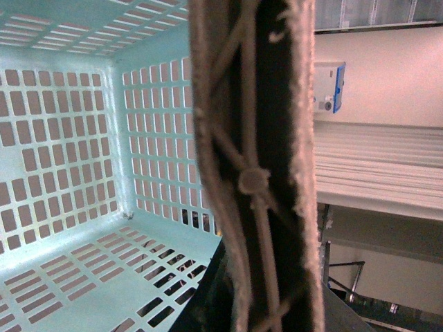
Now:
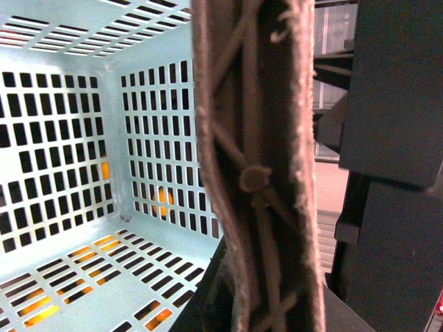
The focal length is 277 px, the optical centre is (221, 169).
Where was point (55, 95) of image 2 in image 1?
[58, 92]
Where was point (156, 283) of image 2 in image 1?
[159, 281]
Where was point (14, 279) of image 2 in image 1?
[19, 276]
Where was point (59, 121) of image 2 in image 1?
[62, 119]
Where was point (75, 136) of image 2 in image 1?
[78, 134]
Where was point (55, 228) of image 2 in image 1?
[58, 225]
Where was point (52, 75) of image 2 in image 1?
[54, 73]
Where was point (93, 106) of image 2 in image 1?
[96, 104]
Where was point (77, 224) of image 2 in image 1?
[80, 221]
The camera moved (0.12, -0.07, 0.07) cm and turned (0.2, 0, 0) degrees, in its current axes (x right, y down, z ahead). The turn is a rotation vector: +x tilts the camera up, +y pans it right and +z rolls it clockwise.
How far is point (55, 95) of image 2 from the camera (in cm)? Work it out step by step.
Match in image 1: (58, 92)
Lens distortion: small
Without the rotation = (58, 92) rotated by (-0.2, 0, 0) degrees = (58, 93)
Disparity in x = 58 - 55 = 3 px, too small to triangulate
Depth ≈ 28.0 cm
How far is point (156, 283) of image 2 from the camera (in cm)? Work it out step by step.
Match in image 1: (159, 281)
Lens distortion: small
Without the rotation = (159, 281) rotated by (-0.2, 0, 0) degrees = (159, 282)
Disparity in x = 159 - 156 = 3 px, too small to triangulate
Depth ≈ 26.5 cm
